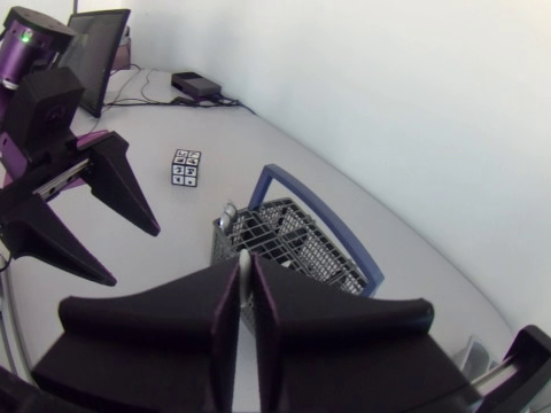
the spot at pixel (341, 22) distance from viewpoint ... 60.0 cm.
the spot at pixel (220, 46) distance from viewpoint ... 96.4 cm.
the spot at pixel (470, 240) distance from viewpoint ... 57.0 cm.
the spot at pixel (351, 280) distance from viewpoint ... 35.3 cm.
